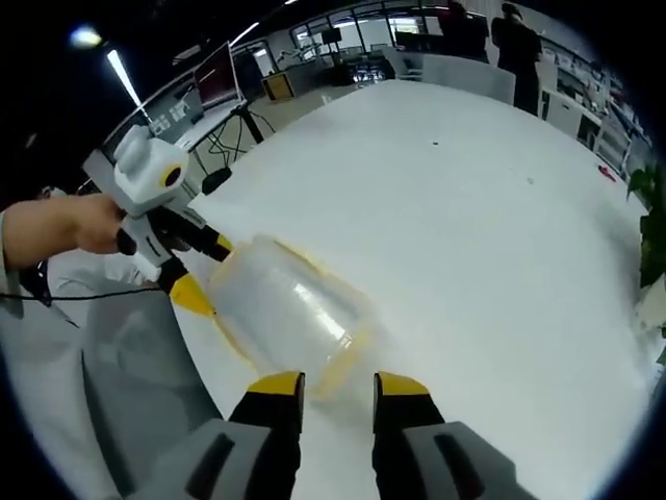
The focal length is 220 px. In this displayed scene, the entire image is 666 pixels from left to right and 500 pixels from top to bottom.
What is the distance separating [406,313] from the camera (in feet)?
0.737

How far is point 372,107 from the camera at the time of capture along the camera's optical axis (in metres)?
0.547

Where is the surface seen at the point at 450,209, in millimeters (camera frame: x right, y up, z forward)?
(167, 81, 278)

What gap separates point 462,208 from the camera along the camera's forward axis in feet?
0.896

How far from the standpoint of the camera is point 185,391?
229 mm

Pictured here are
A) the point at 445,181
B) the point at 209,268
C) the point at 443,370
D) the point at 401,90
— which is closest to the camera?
the point at 443,370

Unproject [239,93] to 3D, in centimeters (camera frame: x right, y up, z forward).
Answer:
(-29.4, 53.7, 47.5)

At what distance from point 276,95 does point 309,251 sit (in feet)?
15.458

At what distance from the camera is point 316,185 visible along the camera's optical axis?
38.0 centimetres

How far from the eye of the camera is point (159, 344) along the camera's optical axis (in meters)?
0.266

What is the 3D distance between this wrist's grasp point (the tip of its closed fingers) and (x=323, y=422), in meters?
0.123

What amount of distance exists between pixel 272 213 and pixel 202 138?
40.5 centimetres

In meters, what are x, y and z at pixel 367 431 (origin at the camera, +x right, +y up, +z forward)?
(0.033, -0.164, 0.170)

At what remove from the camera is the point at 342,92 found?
2834 mm

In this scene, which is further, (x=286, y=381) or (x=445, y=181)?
(x=445, y=181)

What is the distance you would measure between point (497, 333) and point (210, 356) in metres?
0.365

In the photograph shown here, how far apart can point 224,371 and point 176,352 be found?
0.124 m

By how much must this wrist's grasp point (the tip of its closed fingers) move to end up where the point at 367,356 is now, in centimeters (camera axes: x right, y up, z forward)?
(2.3, -3.8, 8.4)

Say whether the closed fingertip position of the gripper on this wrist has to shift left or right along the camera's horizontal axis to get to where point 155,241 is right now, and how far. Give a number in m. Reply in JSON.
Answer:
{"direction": "left", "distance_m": 0.180}

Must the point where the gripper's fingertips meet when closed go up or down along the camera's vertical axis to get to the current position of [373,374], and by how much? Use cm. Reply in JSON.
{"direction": "down", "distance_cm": 5.5}

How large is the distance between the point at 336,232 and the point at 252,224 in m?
0.167

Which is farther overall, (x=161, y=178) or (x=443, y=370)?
(x=443, y=370)

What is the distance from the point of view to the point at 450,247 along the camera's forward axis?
249 millimetres

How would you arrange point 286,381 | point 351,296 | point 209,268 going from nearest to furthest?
point 286,381
point 351,296
point 209,268

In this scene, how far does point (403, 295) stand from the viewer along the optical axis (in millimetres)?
236

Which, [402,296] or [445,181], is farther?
[445,181]

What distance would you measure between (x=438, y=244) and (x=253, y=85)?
538.7 cm
